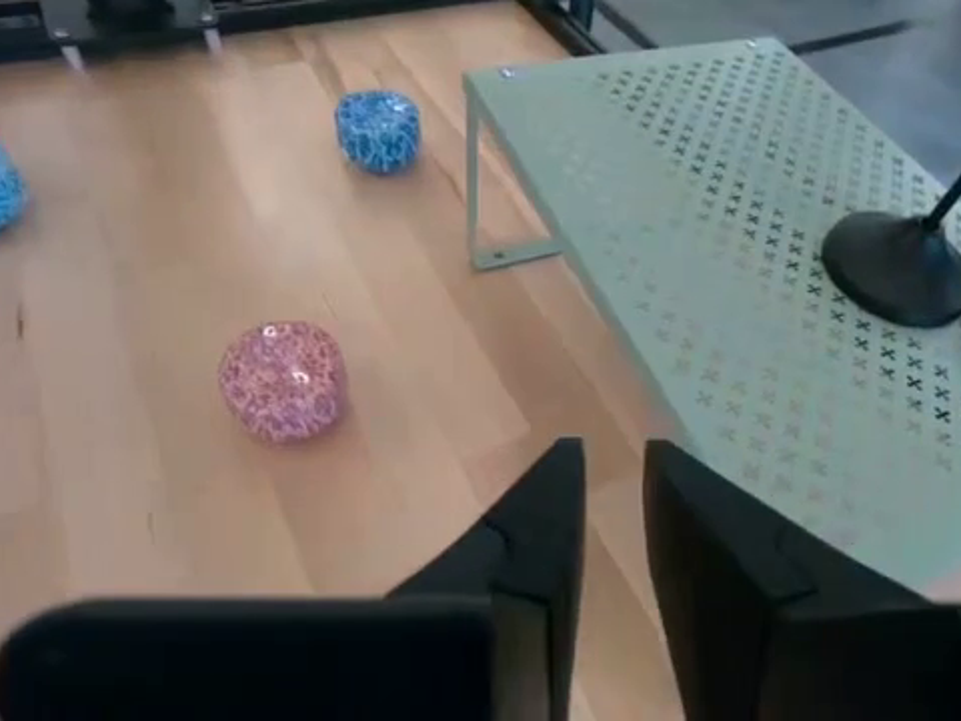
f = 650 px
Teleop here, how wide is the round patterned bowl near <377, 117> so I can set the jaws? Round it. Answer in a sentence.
The width across the round patterned bowl near <377, 117> works out to 6 cm.
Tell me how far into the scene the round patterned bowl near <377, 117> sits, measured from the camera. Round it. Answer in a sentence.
Along the camera's viewing axis, the round patterned bowl near <377, 117> is 48 cm out.
